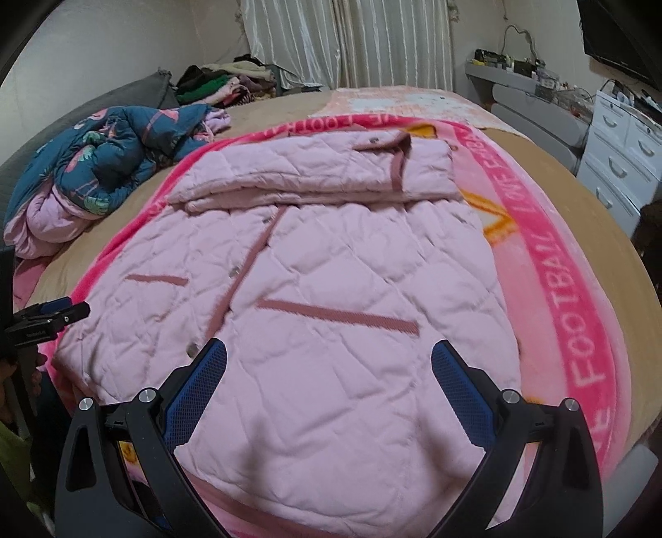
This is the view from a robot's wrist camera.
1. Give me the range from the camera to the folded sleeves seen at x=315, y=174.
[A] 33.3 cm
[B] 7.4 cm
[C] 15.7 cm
[A]
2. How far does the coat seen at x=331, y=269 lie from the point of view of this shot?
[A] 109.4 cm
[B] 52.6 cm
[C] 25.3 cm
[C]
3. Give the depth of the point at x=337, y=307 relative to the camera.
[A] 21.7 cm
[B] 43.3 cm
[A]
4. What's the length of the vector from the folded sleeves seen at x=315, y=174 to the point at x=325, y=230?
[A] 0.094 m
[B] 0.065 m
[A]
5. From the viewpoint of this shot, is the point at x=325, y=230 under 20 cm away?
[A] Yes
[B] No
[B]
